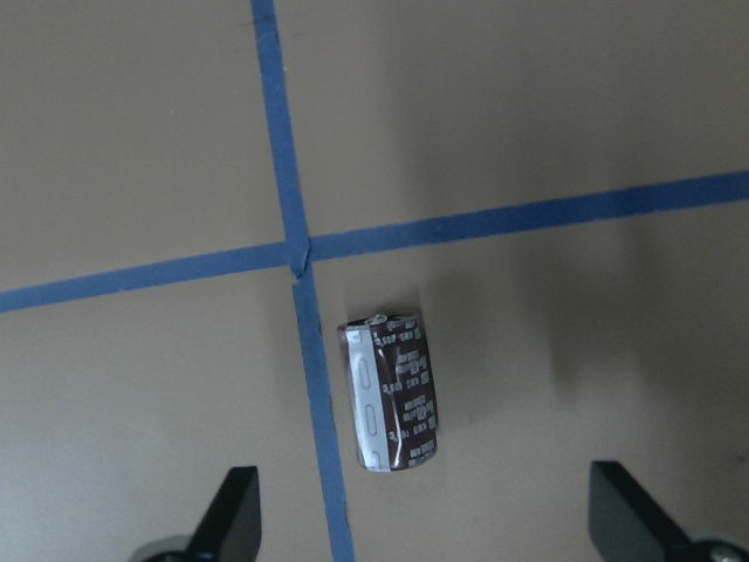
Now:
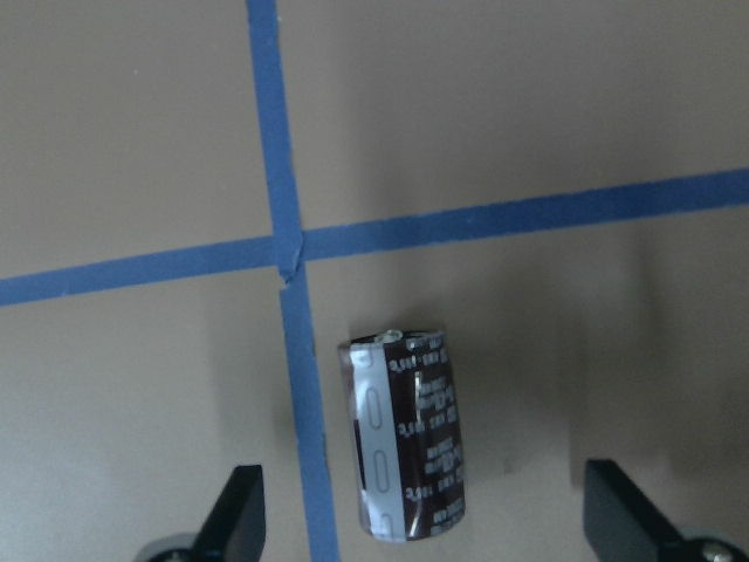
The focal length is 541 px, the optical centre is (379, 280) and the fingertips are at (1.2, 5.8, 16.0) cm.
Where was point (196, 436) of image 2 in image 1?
[229, 400]
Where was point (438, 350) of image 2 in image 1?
[412, 330]
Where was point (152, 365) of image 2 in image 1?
[193, 346]
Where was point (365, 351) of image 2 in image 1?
[357, 331]
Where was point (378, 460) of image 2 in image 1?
[368, 412]
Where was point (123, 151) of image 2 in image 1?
[164, 177]
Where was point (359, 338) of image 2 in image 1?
[353, 322]
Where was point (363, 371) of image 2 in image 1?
[355, 346]
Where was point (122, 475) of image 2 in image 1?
[172, 432]
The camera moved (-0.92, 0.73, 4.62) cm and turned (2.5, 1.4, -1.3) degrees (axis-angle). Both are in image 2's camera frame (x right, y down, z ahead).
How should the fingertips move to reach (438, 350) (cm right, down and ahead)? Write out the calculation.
In image 1: (412, 330)
Lens distortion: small
With the camera's turn undone = (412, 330) rotated by (-2.5, -1.4, 1.3) degrees = (397, 354)
Shift in x = 397 − 438 = -41 px
Pixels from centre = 397 − 379 = 18 px
Depth = (focal length × move right − pixels from centre × move ahead) ÷ shift = (541 × (-0.92) − 18 × 4.62) ÷ (-41) = (-497.72 − 83.16) ÷ (-41) = -580.88 ÷ (-41) = 14.2 cm
Right of the camera = (x − centre x) × depth ÷ focal length = (438 − 379) × 14.2 ÷ 541 = 1.5 cm
Down from the camera = (y − centre y) × depth ÷ focal length = (350 − 280) × 14.2 ÷ 541 = 1.8 cm
From the fingertips = (right, down, depth) − fingertips = (1.5, 1.8, 14.2) − (1.2, 5.8, 16.0) = (0.3, -4.0, -1.8) cm
Is that point where the fingertips would close? no
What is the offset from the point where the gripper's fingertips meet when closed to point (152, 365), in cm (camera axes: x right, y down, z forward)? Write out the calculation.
In image 1: (193, 346)
Lens distortion: small
With the camera's turn undone = (193, 346) rotated by (-2.5, -1.4, 1.3) degrees = (175, 366)
Shift in x = 175 − 152 = 23 px
Pixels from centre = 175 − 379 = -204 px
Depth = (focal length × move right − pixels from centre × move ahead) ÷ shift = (541 × (-0.92) − (-204) × 4.62) ÷ 23 = (-497.72 − (-942.48)) ÷ 23 = 444.76 ÷ 23 = 19.3 cm
Right of the camera = (x − centre x) × depth ÷ focal length = (152 − 379) × 19.3 ÷ 541 = -8.1 cm
Down from the camera = (y − centre y) × depth ÷ focal length = (365 − 280) × 19.3 ÷ 541 = 3.0 cm
From the fingertips = (right, down, depth) − fingertips = (-8.1, 3.0, 19.3) − (1.2, 5.8, 16.0) = (-9.3, -2.8, 3.3) cm
Is that point where the fingertips would close? no
